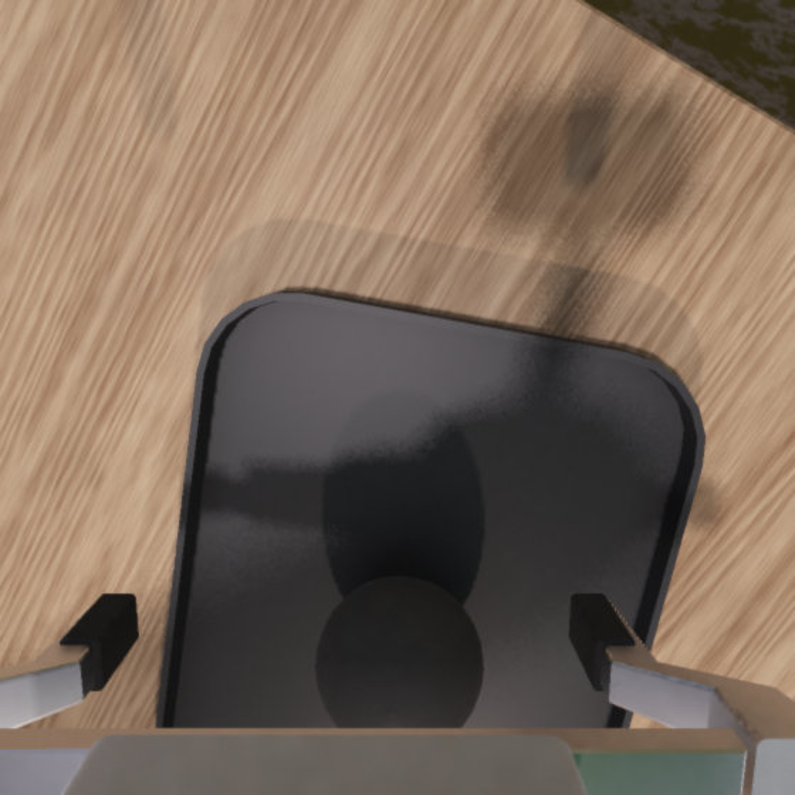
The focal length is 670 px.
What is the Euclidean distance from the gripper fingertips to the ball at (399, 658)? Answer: 1.6 inches
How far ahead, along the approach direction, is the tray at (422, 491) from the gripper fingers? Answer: 3.1 inches
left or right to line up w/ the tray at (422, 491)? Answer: right
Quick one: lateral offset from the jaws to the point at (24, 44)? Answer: left 4.5 inches
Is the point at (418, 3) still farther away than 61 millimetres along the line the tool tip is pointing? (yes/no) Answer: yes
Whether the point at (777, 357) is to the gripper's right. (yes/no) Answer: yes
